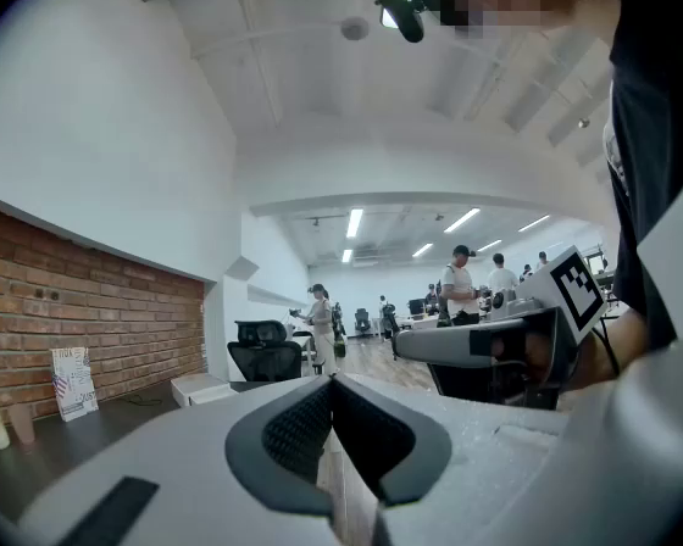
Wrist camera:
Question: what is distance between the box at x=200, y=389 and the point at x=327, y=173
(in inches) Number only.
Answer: 74.5

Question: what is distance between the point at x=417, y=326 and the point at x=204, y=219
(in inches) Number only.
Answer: 140.3

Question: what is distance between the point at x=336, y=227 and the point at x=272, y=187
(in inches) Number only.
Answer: 102.0

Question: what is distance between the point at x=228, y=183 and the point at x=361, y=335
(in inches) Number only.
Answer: 187.9

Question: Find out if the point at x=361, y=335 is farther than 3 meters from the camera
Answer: yes

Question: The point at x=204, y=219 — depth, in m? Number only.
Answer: 1.188

